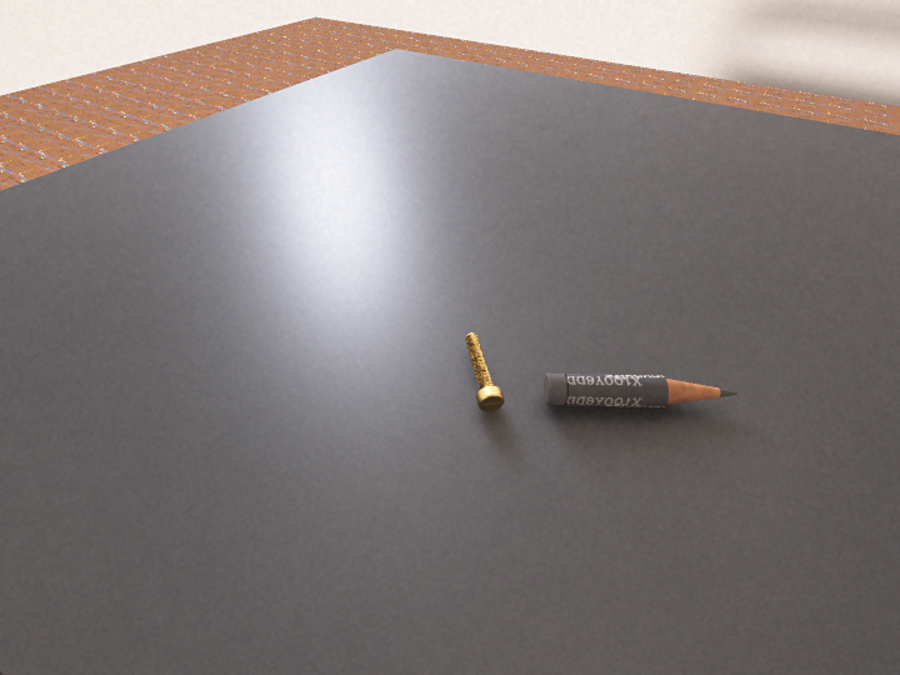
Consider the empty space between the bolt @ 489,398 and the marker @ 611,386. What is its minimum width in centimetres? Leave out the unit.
2.4

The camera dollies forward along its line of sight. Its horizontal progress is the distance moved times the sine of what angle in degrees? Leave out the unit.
48

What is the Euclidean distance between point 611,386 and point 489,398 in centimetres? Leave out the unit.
6.8

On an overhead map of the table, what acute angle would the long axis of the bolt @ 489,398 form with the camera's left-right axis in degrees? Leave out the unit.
80

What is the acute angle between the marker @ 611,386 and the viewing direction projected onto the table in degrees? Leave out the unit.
89

